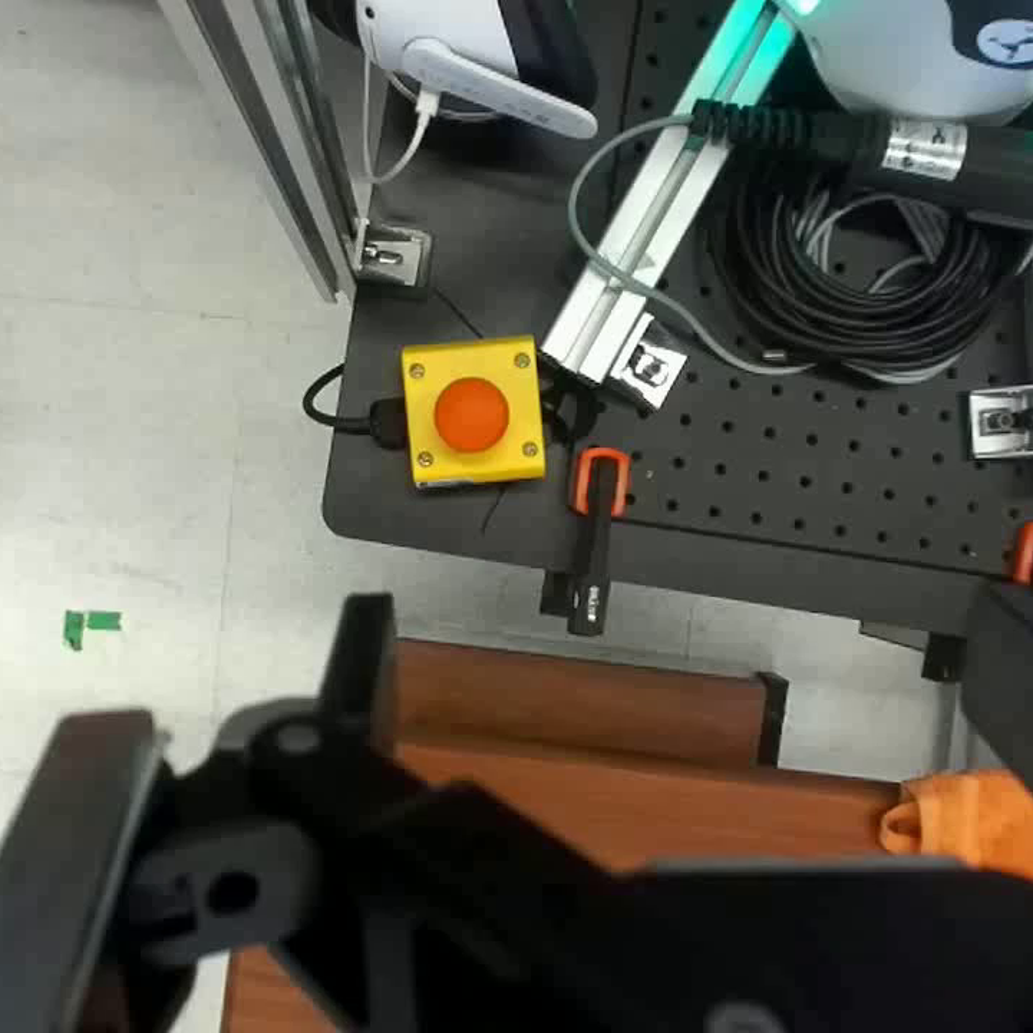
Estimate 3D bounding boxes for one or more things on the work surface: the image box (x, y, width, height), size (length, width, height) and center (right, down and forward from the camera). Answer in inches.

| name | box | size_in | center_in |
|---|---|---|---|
| orange black clamp | [565, 448, 65, 189] | [4.4, 1.2, 0.7] | [1.9, 0.6, 24.4] |

